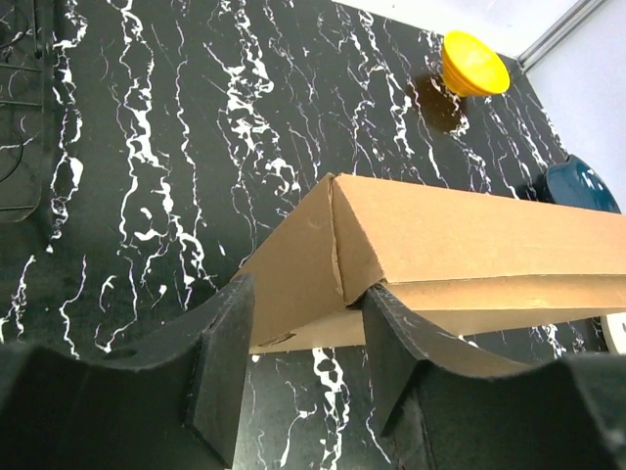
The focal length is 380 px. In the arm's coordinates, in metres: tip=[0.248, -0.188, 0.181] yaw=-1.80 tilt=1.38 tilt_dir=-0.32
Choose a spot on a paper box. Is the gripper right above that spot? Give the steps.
Paper box: at (481, 263)
Spot straight below the gripper: (218, 363)
Error right in the picture: about 0.067 m
Error up in the picture: about 0.013 m
Picture right, in the arm's axes = (cos(yaw), sin(yaw)) = (cos(-1.80), sin(-1.80)) = (-0.227, -0.974)
Picture up, in the arm's axes = (-sin(yaw), cos(yaw)) = (0.974, -0.227)
Move = error right * picture right + error up * picture up = 0.067 * (-0.227, -0.974) + 0.013 * (0.974, -0.227) = (-0.003, -0.068) m
Goal = tip + move = (0.248, -0.188) + (-0.003, -0.068) = (0.245, -0.256) m
Length of the move = sqrt((-0.003)^2 + (-0.068)^2) = 0.068 m
Lined up (within 0.02 m)? 0.068 >= 0.02, so no
